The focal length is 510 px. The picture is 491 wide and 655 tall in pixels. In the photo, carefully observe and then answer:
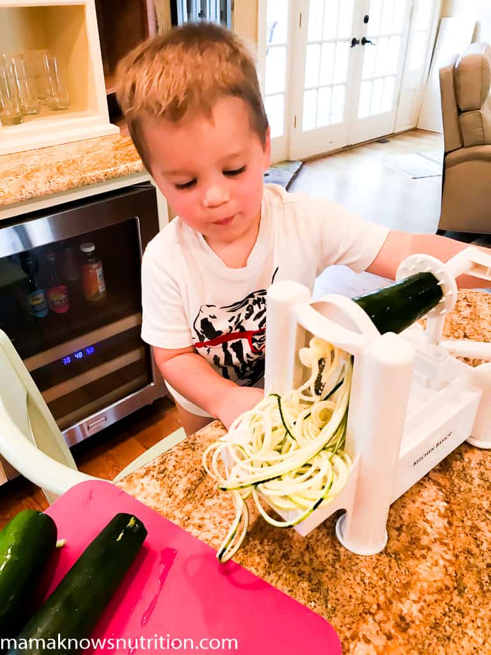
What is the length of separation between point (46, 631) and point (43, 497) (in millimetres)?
1337

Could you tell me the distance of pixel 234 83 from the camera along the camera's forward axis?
2.31ft

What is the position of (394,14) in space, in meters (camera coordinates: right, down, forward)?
(1.46, -3.06, 5.00)

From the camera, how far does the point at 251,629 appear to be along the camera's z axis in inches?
17.5

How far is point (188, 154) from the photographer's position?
67 centimetres

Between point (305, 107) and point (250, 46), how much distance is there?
14.0 feet

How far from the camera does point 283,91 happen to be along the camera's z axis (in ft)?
14.6

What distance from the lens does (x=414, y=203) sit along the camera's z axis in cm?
392

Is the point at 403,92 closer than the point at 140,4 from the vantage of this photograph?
No

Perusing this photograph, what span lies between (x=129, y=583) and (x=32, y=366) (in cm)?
120

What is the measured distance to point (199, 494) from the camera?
0.58 m

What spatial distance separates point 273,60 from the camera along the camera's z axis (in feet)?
13.9

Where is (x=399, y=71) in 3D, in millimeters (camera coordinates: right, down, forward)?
(1635, -2704, 5422)

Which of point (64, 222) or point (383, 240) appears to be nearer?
point (383, 240)

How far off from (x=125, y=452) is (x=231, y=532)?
1.41m

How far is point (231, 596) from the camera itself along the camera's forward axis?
1.54 ft

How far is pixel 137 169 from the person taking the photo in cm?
142

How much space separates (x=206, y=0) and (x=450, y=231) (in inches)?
80.7

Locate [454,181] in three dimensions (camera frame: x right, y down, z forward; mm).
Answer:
(1301, -906, 3191)

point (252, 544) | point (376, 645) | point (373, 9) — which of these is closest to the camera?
point (376, 645)

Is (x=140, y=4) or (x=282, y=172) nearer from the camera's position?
(x=140, y=4)

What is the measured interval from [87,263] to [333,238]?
92cm

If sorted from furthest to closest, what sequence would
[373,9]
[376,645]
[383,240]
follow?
1. [373,9]
2. [383,240]
3. [376,645]
